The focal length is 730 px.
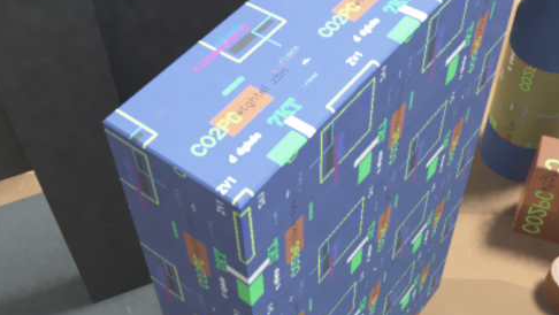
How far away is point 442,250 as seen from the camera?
465 millimetres

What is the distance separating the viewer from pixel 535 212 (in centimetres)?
52.3

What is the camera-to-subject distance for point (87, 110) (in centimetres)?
37.7

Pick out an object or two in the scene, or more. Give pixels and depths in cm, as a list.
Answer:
- bottle (558, 32): 46.8 cm

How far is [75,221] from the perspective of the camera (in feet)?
1.431

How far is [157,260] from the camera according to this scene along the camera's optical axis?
27.5cm

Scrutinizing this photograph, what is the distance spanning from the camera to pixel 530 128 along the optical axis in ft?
1.743

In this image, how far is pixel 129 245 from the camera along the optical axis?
0.474m

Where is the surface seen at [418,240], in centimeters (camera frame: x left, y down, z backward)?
(-7.4, 4.4, -39.8)

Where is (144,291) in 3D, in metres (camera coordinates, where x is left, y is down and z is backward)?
(0.095, 0.094, -0.512)

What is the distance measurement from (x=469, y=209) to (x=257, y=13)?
35.6cm

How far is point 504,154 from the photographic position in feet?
1.848
